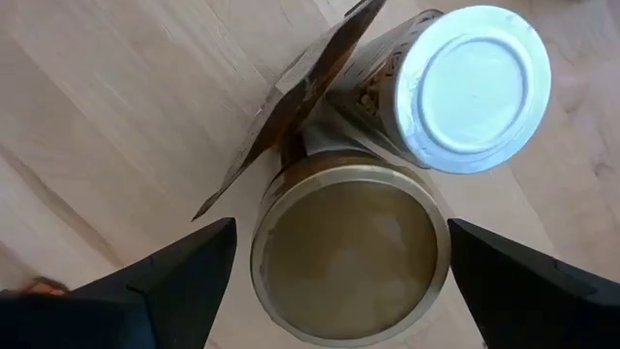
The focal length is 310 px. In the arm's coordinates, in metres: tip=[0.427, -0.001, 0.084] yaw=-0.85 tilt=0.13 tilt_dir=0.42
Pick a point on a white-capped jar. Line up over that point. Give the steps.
White-capped jar: at (442, 87)
Going straight down, the gripper lands at: (341, 229)
Error right in the image: about 0.023 m
Error up in the image: about 0.046 m
Image right, in the arm's axes = (cos(yaw), sin(yaw)) = (cos(-0.85), sin(-0.85)) = (0.660, -0.751)
Image up, in the arm's axes = (-sin(yaw), cos(yaw)) = (0.751, 0.660)
Move = error right * image right + error up * image up = 0.023 * (0.660, -0.751) + 0.046 * (0.751, 0.660) = (0.050, 0.013) m
Goal = tip + move = (0.427, -0.001) + (0.050, 0.013) = (0.477, 0.012) m
Distance to move = sqrt(0.050^2 + 0.013^2) = 0.052 m
Lined up before moving (within 0.02 m)? 0.052 >= 0.02, so no
